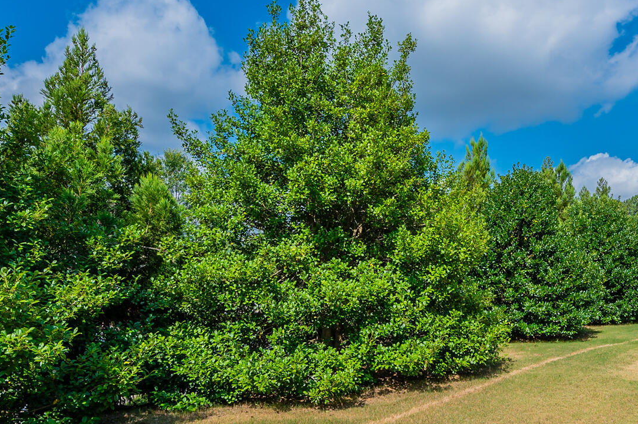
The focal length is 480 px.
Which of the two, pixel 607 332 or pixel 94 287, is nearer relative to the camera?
pixel 94 287

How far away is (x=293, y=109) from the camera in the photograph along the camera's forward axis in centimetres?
897

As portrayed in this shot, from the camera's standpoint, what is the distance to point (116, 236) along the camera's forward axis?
7.52 metres

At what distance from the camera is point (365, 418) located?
644cm

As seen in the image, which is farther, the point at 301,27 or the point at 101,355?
the point at 301,27

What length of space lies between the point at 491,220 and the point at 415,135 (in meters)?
6.02

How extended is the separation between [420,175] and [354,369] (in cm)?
397

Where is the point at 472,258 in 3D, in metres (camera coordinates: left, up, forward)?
(-2.90, -0.86, 8.49)

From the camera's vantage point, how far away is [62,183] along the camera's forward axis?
8.45 m

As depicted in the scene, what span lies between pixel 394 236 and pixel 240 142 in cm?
296

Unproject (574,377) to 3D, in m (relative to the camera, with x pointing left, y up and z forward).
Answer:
(-4.77, -3.07, 7.91)

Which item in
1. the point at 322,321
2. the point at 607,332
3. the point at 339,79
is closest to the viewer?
the point at 322,321

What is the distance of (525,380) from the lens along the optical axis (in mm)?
7958

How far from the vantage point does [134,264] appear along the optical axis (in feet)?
29.6

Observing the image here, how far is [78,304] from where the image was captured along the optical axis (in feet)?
19.8

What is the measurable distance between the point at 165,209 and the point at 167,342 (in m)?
4.25

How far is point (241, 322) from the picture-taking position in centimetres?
761

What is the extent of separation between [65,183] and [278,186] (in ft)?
10.7

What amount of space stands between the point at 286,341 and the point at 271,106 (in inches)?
158

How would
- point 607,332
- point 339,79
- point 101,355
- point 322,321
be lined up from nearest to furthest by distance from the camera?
point 101,355, point 322,321, point 339,79, point 607,332

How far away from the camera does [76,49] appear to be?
505 inches

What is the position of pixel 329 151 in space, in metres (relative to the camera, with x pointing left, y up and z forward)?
(-0.25, 0.93, 7.84)
